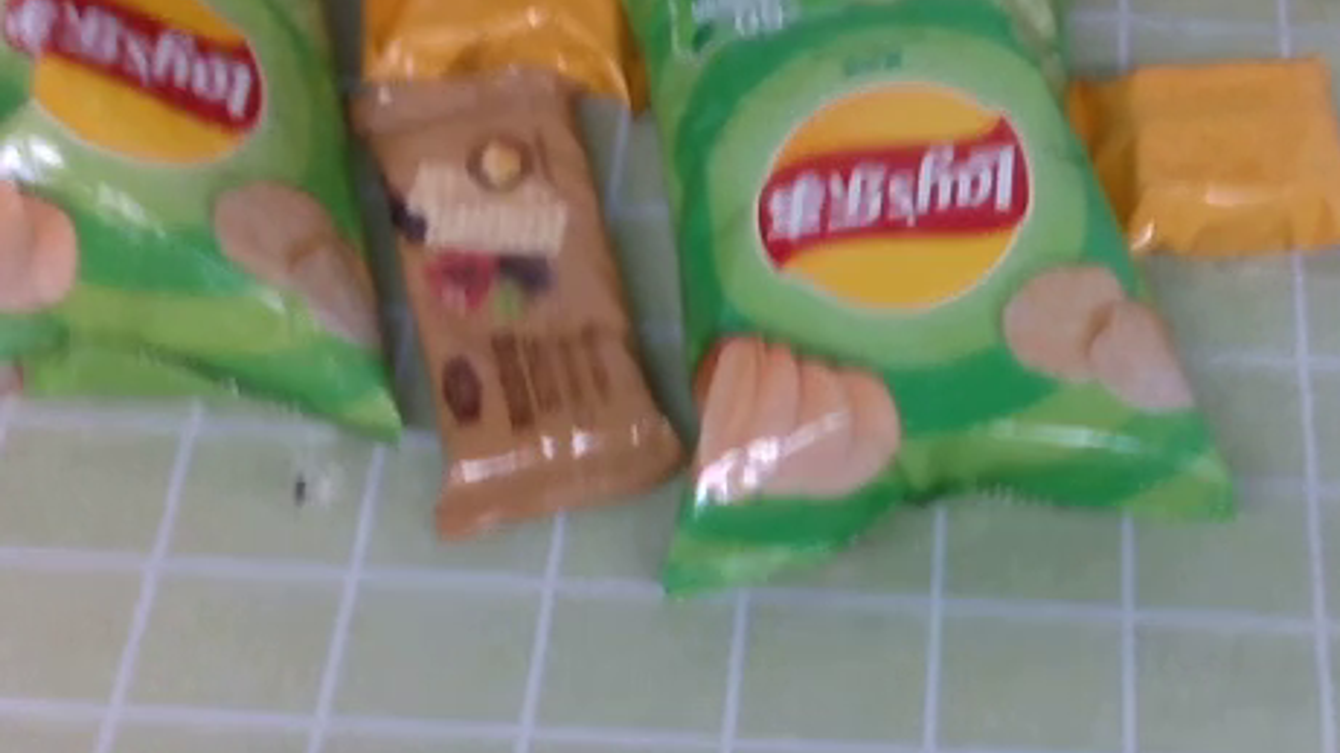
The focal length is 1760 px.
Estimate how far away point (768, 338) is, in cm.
41.6
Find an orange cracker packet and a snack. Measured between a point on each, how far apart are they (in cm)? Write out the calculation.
Orange cracker packet: at (1225, 158), depth ≈ 47.3 cm
Snack: at (919, 318), depth ≈ 41.5 cm
Offset across the image ≈ 9.6 cm
Depth offset = 47.3 - 41.5 = 5.8 cm
Straight-line distance = √(offset across the image² + depth offset²) = √(9.6² + 5.8²) = 11.2 cm
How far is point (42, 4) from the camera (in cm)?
41.4
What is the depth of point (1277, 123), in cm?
48.0
